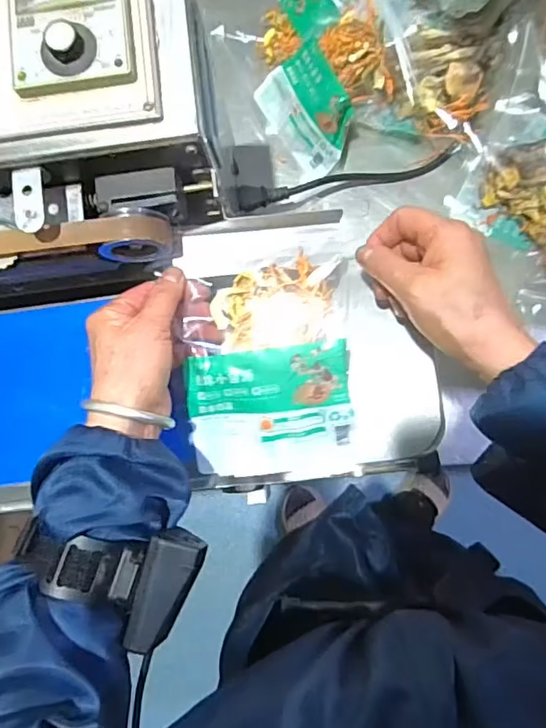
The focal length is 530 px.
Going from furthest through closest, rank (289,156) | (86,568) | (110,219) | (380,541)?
1. (289,156)
2. (380,541)
3. (110,219)
4. (86,568)

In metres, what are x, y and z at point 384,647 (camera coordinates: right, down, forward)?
(0.056, 0.142, 0.267)

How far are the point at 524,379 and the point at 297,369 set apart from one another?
141 mm

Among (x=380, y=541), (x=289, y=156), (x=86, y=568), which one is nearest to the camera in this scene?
(x=86, y=568)

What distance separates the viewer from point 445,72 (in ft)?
1.75

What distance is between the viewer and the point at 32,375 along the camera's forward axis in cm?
58.6

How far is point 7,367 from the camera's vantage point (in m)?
0.57

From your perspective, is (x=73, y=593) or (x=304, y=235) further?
(x=304, y=235)

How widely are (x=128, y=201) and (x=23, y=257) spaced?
80mm

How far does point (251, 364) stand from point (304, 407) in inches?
1.88

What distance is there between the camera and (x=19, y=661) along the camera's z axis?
0.884ft

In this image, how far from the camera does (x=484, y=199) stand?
1.822 feet

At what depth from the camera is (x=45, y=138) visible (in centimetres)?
32.3

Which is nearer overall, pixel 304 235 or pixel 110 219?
pixel 110 219

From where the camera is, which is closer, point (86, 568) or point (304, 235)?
point (86, 568)

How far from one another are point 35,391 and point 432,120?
514 mm

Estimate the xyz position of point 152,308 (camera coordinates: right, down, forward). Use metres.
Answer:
(-0.081, -0.037, 0.357)

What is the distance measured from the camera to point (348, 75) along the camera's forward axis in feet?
1.76

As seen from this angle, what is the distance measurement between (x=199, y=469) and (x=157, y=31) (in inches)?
11.37

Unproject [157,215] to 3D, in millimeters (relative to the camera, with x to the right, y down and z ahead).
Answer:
(-78, -100, 359)

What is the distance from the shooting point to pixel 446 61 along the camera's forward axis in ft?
1.74

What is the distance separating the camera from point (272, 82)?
575 millimetres

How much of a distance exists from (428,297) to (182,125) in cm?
17.9
